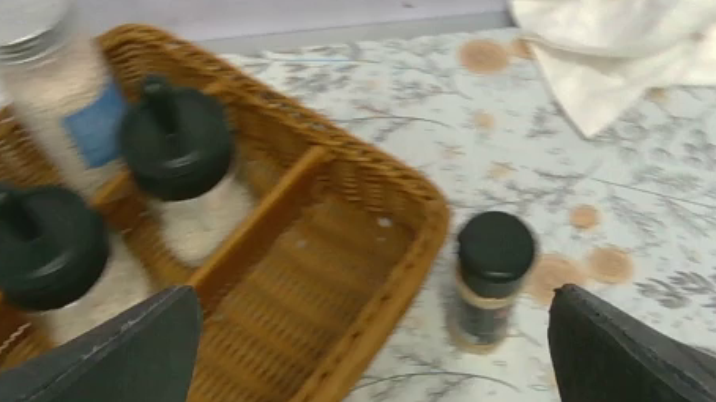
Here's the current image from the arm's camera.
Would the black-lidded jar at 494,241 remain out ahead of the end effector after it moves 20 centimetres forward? nope
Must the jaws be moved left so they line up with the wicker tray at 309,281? yep
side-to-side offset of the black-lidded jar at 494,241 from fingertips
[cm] 6.1 centimetres right
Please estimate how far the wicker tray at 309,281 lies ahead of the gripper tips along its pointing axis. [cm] 16.9 centimetres
